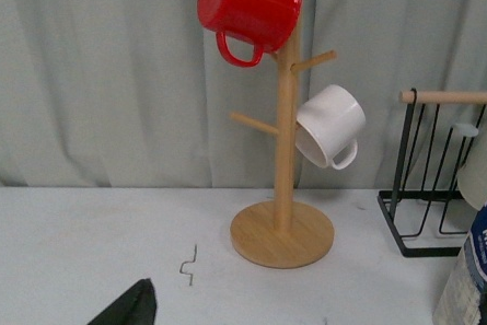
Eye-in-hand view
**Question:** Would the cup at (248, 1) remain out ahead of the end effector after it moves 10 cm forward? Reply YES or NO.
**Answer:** YES

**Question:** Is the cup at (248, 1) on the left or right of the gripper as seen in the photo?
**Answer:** left

